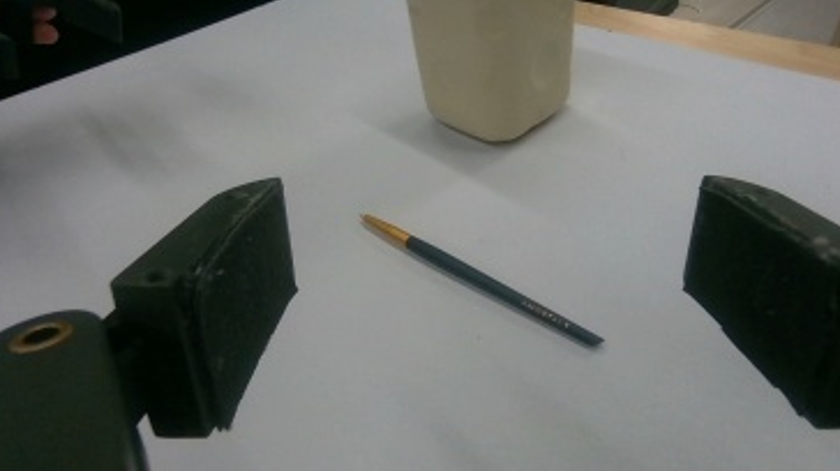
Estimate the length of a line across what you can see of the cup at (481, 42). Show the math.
True size: about 9.7 cm
Opposite edges: (414, 42), (571, 42)
Size in the image = 571 - 414 = 157 px
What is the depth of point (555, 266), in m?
0.241
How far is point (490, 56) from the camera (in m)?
0.280
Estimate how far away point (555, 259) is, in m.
0.244
